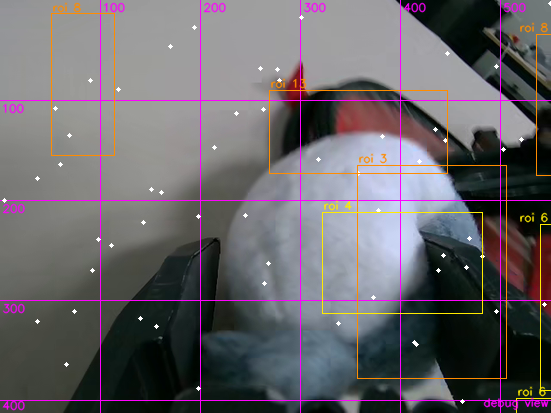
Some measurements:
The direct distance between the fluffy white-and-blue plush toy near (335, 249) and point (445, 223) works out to 4.7 cm.
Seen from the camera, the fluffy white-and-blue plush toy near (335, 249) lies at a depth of 7.5 cm.
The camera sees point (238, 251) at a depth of 8.5 cm.
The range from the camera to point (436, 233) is 10.0 cm.
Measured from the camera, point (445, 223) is 10.2 cm away.
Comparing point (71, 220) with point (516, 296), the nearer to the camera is point (516, 296).
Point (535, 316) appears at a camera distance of 6.1 cm.
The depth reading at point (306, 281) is 7.5 cm.
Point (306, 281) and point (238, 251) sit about 1.9 cm from each other.
